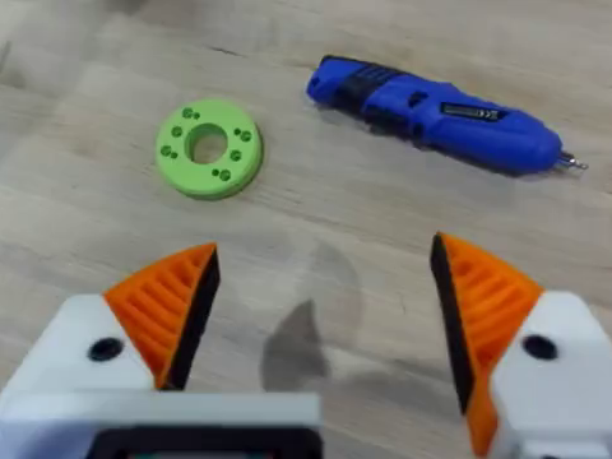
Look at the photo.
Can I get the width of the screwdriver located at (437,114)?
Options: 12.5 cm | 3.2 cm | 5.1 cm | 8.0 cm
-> 5.1 cm
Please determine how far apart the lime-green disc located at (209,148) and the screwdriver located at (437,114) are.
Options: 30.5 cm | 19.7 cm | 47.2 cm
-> 19.7 cm
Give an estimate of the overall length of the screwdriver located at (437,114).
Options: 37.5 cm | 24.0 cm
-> 24.0 cm
